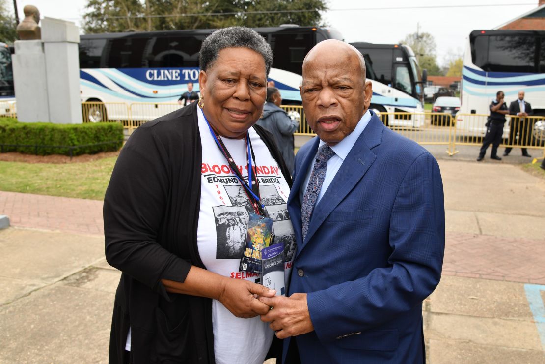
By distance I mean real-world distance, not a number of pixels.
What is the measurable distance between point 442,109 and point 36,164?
22730 millimetres

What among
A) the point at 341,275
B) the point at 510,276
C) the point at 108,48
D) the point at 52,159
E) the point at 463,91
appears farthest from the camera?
the point at 108,48

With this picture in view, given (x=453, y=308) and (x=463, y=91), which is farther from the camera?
(x=463, y=91)

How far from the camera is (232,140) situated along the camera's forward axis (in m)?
2.02

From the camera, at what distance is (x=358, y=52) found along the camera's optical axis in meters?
1.72

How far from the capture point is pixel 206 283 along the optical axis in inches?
67.0

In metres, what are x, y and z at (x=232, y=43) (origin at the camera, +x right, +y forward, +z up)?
(-0.16, 1.84, 0.57)

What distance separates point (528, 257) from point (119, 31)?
112ft

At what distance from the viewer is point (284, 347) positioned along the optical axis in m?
1.92

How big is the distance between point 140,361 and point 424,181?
1.29 metres

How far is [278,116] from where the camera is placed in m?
6.11

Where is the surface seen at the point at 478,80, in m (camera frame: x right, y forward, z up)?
(7.16, 15.57, 3.52)

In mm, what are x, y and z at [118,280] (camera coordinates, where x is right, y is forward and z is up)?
(-1485, 4320, -945)

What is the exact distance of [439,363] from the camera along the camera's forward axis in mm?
3102

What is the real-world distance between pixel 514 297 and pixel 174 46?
16564mm

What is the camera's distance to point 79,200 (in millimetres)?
7395

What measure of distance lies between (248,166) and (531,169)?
36.5ft

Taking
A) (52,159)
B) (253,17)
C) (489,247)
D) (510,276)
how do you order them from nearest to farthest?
(510,276)
(489,247)
(52,159)
(253,17)

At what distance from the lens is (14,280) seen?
4234 mm

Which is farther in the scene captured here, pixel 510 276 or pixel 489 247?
pixel 489 247

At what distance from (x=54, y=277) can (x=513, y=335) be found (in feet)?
13.3

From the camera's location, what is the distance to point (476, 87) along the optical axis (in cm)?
1561

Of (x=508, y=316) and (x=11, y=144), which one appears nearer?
(x=508, y=316)
